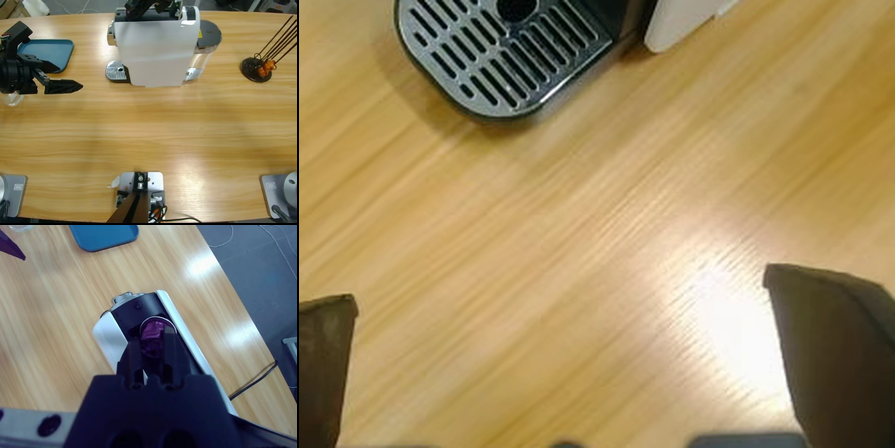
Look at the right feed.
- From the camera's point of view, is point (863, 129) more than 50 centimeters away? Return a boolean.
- false
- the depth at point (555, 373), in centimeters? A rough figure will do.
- 25 centimeters
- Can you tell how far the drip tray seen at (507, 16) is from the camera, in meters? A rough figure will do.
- 0.26 meters
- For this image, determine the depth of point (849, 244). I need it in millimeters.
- 287 millimeters
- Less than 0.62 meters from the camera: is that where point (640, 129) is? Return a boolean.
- true
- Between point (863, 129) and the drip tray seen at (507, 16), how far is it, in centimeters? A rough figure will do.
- 19 centimeters
